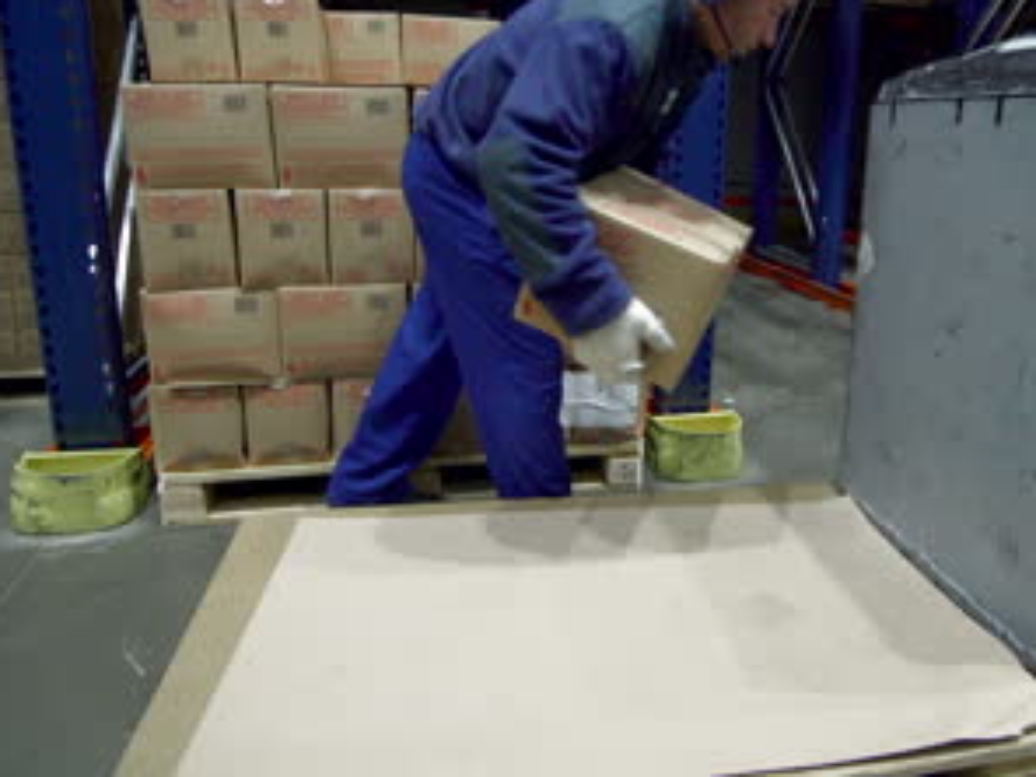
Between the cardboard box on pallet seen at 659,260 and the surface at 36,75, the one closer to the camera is the cardboard box on pallet seen at 659,260.
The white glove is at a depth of 191 centimetres.
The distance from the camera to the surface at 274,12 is 302 centimetres.
